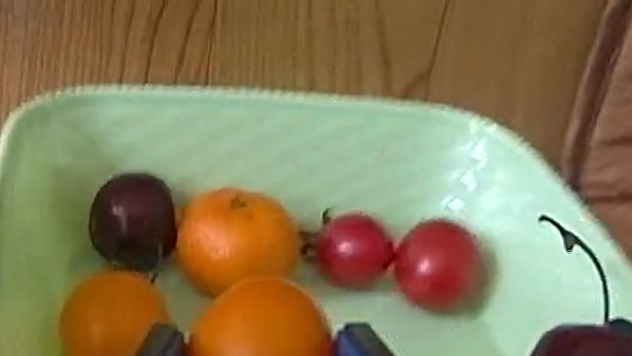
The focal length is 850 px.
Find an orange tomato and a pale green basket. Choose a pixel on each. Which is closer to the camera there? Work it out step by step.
Orange tomato: pixel (236, 236), depth ~ 25.0 cm
Pale green basket: pixel (407, 163), depth ~ 28.9 cm
Comparison: 25.0 < 28.9
Closer: orange tomato
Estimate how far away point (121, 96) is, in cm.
26.9
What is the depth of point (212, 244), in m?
0.250
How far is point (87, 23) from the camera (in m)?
0.294
